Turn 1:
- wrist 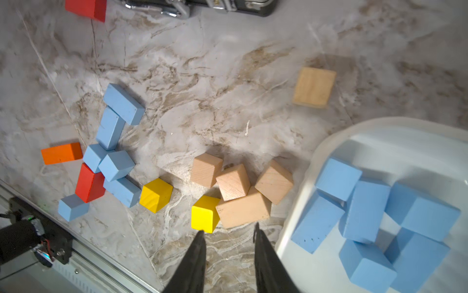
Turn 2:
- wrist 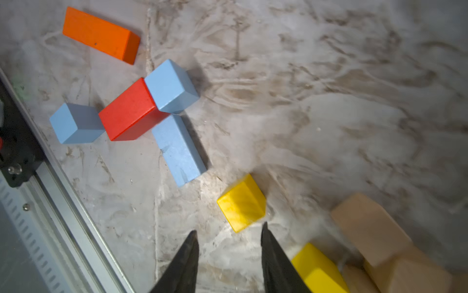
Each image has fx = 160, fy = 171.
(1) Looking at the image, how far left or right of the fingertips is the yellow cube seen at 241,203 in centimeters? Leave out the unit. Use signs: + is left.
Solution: -0.8
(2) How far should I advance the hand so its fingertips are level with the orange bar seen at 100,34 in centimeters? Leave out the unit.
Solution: 13.7
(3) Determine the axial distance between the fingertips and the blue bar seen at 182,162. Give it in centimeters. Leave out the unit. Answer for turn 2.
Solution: 6.9
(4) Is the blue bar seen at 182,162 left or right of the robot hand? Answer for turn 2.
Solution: left
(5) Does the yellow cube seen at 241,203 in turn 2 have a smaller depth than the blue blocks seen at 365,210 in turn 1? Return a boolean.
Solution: true
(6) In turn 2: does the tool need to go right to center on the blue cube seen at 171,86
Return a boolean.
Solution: false
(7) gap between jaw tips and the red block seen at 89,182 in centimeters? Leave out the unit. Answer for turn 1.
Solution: 27.9
